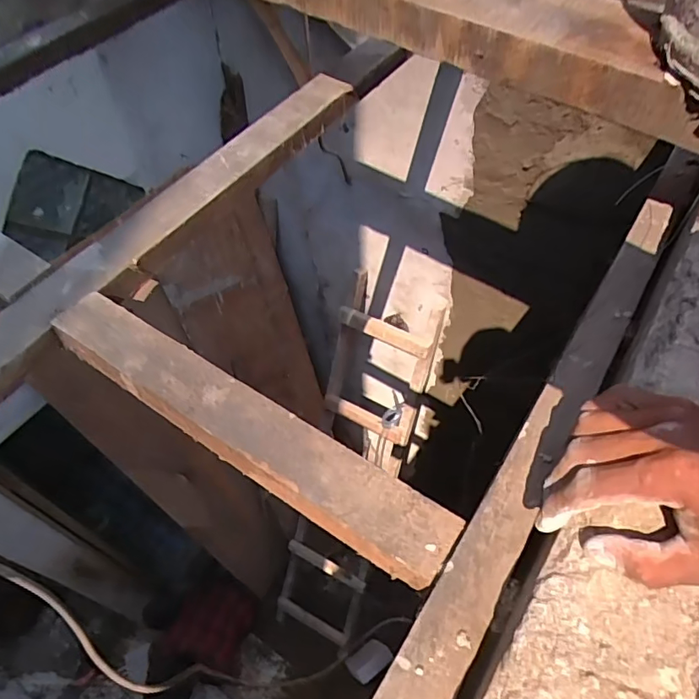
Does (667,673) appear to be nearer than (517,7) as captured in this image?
Yes

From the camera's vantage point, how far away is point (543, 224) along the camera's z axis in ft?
4.327

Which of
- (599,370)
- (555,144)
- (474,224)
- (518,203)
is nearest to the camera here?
(599,370)

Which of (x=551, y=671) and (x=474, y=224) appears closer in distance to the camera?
(x=551, y=671)

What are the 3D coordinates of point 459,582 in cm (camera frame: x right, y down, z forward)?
(7.3, 15.5, 34.7)

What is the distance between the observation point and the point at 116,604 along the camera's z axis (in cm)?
232.9

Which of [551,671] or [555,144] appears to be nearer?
[551,671]

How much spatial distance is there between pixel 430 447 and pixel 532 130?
64.69 inches

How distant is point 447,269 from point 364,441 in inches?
57.22

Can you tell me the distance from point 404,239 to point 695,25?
1.190 meters

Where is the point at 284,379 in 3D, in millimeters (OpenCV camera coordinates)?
(-260, 119, 2078)

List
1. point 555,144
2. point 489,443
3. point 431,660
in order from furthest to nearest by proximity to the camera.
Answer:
point 489,443 → point 555,144 → point 431,660

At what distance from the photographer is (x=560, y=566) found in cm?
30.1

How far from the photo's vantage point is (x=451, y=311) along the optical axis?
1724 millimetres

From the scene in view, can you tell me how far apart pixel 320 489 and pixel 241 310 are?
4.997 feet

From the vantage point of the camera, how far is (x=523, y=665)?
27.3 centimetres

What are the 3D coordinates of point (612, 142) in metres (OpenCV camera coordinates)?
(0.536, -0.422, 1.064)

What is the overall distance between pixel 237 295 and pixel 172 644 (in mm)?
1612

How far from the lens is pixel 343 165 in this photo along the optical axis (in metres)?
1.460

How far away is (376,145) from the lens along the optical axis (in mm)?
1375

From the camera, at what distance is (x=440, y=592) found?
1.124 ft

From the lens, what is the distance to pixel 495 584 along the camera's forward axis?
1.137ft

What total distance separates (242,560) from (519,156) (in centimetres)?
221.1
